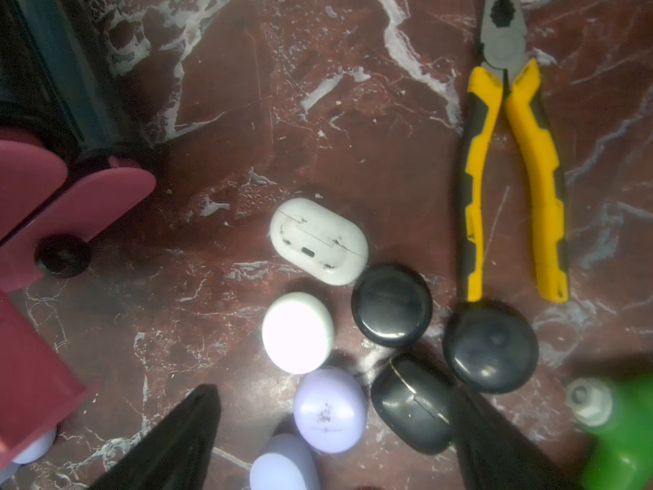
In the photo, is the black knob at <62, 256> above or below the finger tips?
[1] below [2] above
2
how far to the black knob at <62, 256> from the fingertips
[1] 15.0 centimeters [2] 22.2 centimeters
2
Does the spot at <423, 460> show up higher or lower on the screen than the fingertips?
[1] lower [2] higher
1
